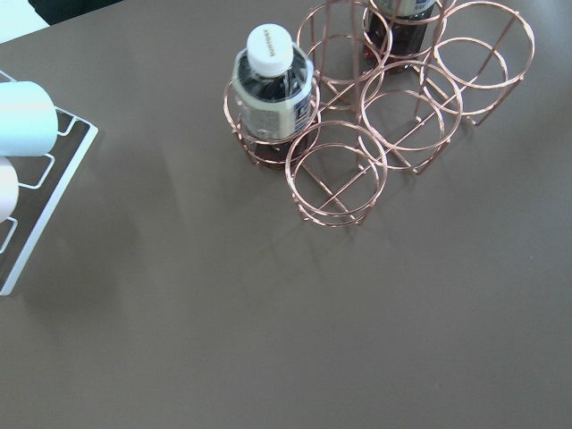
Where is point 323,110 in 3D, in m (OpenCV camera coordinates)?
(0.043, -0.126, 0.490)

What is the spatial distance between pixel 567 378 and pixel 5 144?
1.950 feet

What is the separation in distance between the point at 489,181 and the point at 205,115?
1.100 feet

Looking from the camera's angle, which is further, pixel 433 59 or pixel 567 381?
pixel 433 59

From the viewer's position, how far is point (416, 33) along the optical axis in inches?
16.36

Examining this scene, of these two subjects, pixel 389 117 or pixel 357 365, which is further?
pixel 389 117

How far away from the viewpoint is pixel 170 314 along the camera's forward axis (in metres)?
0.462

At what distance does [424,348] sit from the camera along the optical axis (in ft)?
1.424

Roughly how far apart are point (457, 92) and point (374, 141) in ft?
0.320

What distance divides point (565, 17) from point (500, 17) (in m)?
0.075

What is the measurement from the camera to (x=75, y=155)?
19.70 inches

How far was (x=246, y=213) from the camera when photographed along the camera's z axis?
0.475 m

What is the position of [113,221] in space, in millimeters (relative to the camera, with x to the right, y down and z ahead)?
(-202, 5, 487)

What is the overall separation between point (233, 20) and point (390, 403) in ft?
1.580

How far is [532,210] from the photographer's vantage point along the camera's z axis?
17.72 inches

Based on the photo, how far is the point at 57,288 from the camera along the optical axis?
1.570 feet

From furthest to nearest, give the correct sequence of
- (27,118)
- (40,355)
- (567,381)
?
(40,355)
(567,381)
(27,118)

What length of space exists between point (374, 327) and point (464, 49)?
0.340 metres

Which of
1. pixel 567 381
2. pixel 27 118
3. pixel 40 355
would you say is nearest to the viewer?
pixel 27 118

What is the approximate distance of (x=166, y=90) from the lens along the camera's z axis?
1.678ft

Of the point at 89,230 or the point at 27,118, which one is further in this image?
the point at 89,230

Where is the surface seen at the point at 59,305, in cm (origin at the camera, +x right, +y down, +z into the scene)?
(-26.0, 10.1, 47.5)

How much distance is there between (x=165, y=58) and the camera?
1.705 feet
